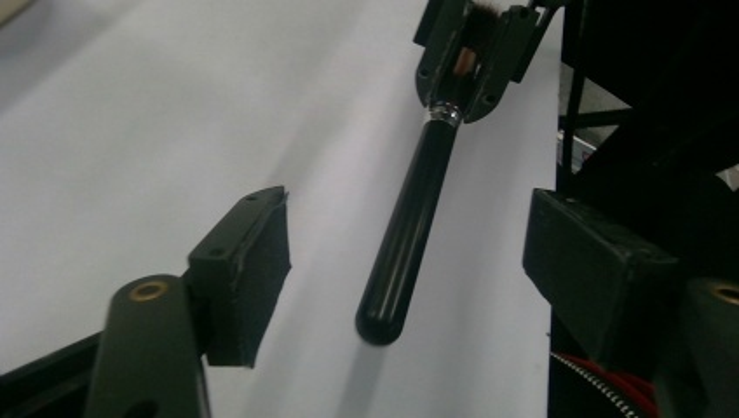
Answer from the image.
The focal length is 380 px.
The real width of the black handle near (389,291) is roughly 10 millimetres.
The straight-line distance between the black handle near (389,291) and the zip near (588,377) is 149 millimetres.
